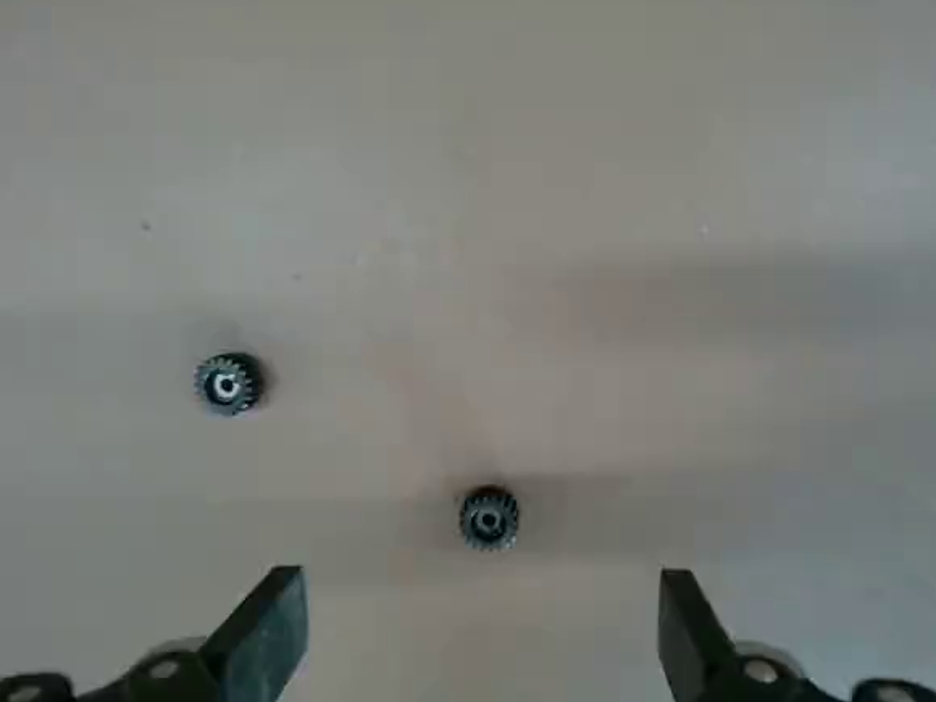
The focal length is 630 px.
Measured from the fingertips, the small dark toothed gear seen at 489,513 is 7.4 centimeters away.
